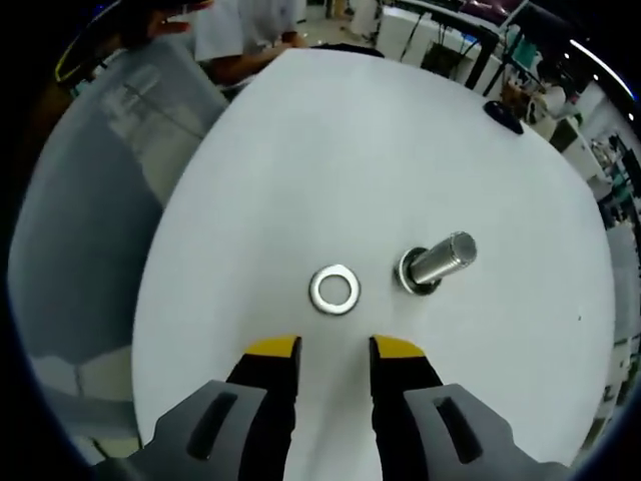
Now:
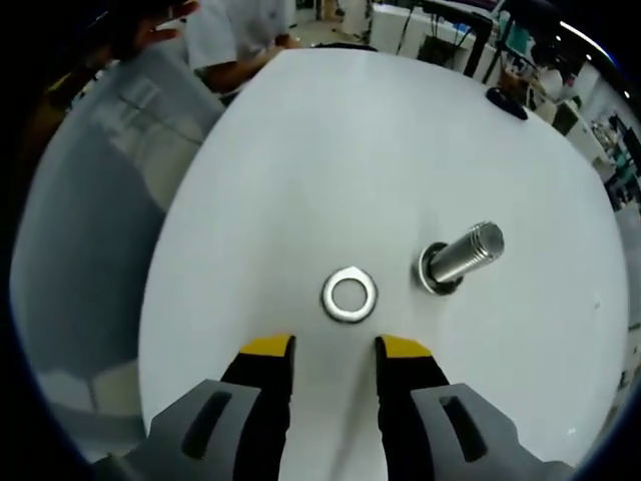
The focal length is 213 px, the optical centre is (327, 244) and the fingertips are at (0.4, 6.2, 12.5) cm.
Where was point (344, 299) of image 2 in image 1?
[329, 293]
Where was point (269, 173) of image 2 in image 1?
[267, 172]
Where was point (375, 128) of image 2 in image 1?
[371, 134]
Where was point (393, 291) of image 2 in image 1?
[374, 288]
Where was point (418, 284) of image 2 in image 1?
[398, 284]
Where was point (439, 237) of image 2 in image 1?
[420, 242]
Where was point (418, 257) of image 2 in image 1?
[399, 259]
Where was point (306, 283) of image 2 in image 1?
[295, 278]
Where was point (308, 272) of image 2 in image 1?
[298, 267]
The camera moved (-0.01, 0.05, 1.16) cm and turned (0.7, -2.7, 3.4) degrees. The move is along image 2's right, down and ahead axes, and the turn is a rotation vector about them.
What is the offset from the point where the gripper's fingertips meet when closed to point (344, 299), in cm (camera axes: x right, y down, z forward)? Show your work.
Same point in image 1: (329, 293)
Lens distortion: small
With the camera's turn undone = (329, 293) rotated by (-0.7, 2.7, -3.4) degrees = (342, 295)
Disparity in y = 295 - 299 = -4 px, too small to triangulate
Depth by eye ~ 13.1 cm
Right of the camera = (x - centre x) * depth / focal length = (344 - 327) * 13.1 / 213 = 1.0 cm
Down from the camera = (y - centre y) * depth / focal length = (299 - 244) * 13.1 / 213 = 3.4 cm
Offset = (right, down, depth) - fingertips = (1.0, 3.4, 13.1) - (0.4, 6.2, 12.5) = (0.6, -2.8, 0.6) cm
Would the fingertips close on that exact spot? no
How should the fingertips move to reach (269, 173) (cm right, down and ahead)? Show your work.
Same point in image 1: (267, 172)
Lens distortion: small
With the camera's turn undone = (267, 172) rotated by (-0.7, 2.7, -3.4) degrees = (274, 179)
Disparity in y = 179 - 173 = 6 px, too small to triangulate
Depth by eye ~ 16.8 cm
Right of the camera ~ -4.9 cm
Down from the camera ~ -5.9 cm
Offset = (right, down, depth) - fingertips = (-4.9, -5.9, 16.8) - (0.4, 6.2, 12.5) = (-5.3, -12.1, 4.3) cm
Would the fingertips close on that exact spot? no
